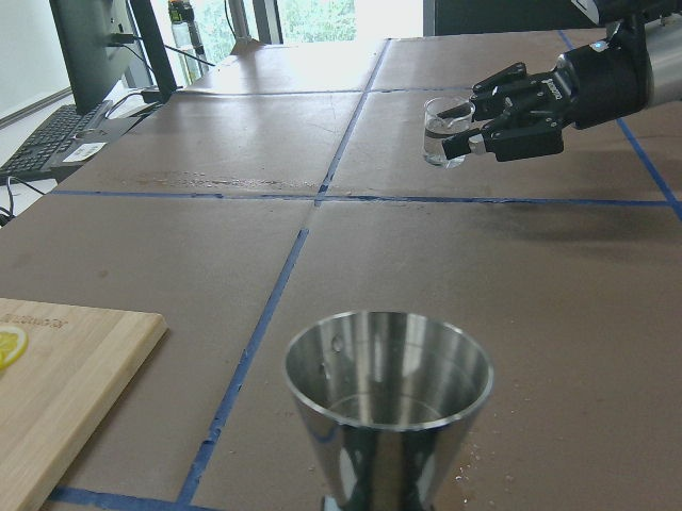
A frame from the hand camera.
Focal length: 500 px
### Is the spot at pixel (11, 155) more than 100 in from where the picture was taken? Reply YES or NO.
NO

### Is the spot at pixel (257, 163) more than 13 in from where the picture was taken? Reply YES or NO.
YES

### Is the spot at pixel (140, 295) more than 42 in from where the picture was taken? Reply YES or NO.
NO

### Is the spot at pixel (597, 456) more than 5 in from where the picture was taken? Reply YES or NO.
YES

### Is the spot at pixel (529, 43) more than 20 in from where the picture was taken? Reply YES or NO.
YES

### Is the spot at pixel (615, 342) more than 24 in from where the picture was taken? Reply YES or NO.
NO

